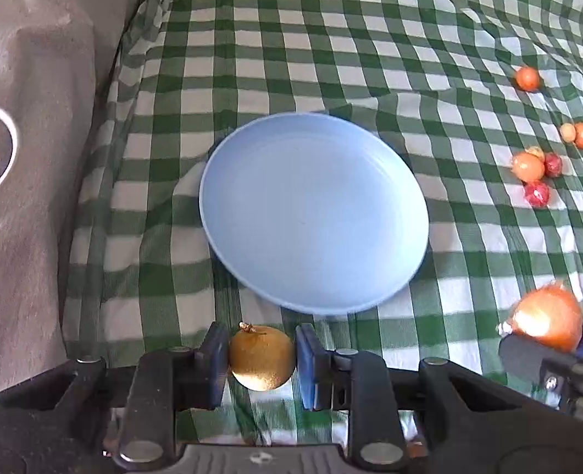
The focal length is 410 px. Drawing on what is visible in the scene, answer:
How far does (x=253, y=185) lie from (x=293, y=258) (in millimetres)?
75

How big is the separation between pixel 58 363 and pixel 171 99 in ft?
0.964

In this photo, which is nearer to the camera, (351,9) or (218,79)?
(218,79)

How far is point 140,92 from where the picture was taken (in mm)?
398

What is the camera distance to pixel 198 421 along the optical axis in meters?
0.271

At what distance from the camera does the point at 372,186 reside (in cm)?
37.9

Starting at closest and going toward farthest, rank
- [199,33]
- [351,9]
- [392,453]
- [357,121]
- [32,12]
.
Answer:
[392,453] → [32,12] → [357,121] → [199,33] → [351,9]

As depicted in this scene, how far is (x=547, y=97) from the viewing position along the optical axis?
52.4 centimetres

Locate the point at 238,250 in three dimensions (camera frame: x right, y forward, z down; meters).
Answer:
(-0.042, 0.320, 0.011)

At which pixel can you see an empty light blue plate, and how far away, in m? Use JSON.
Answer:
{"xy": [313, 211], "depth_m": 0.359}

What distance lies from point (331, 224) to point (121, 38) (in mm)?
326

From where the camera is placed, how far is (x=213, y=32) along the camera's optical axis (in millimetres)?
464

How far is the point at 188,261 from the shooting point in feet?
1.048

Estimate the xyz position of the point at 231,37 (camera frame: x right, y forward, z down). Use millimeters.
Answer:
(-72, 462, -248)

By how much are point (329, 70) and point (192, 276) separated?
0.304m

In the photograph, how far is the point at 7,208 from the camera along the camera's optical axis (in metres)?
0.190

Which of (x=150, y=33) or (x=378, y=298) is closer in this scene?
(x=378, y=298)

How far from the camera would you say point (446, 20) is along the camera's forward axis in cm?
53.5

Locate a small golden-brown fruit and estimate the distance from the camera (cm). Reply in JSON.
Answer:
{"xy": [262, 357], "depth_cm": 12.8}
